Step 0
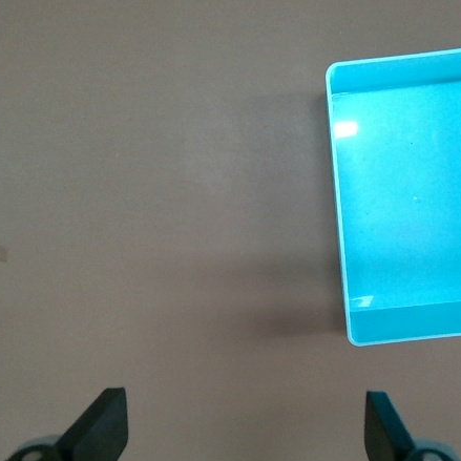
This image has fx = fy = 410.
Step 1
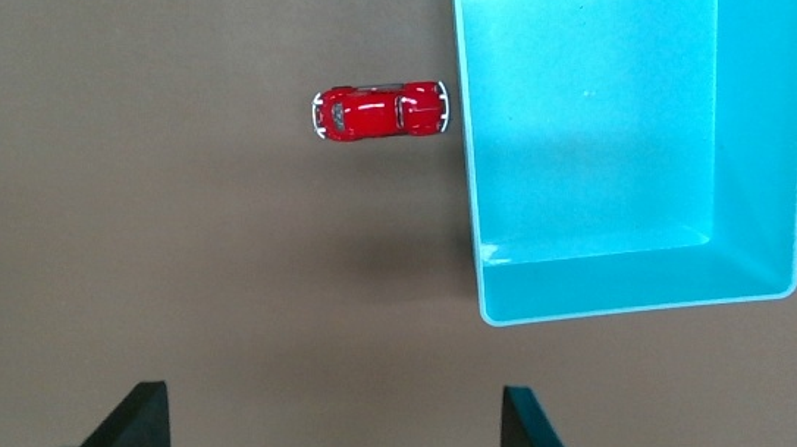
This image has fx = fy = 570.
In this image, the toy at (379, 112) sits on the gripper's right.
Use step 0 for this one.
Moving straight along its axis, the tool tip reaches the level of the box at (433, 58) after 305 millimetres.
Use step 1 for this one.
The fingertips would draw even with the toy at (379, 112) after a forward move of 296 millimetres.
